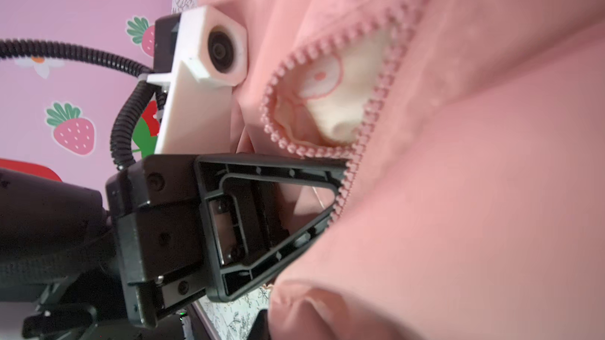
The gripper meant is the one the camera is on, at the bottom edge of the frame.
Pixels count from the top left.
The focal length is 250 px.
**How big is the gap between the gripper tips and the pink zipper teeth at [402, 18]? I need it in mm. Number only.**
95

